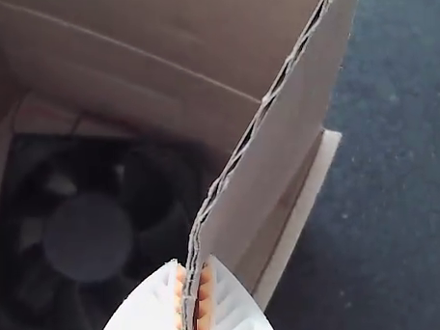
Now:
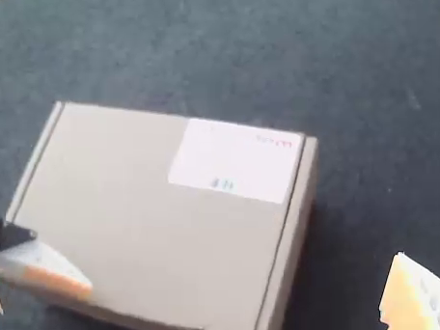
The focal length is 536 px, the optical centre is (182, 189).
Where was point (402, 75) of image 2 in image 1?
[381, 56]
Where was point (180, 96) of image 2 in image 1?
hidden
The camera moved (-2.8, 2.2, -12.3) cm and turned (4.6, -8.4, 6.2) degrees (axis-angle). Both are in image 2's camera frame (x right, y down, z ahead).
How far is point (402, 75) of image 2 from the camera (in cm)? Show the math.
In image 1: (381, 56)
Lens distortion: too large to triangulate
Depth ≈ 42.1 cm
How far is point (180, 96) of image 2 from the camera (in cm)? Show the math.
In image 1: hidden, so can't triangulate
Depth ≈ 45.3 cm
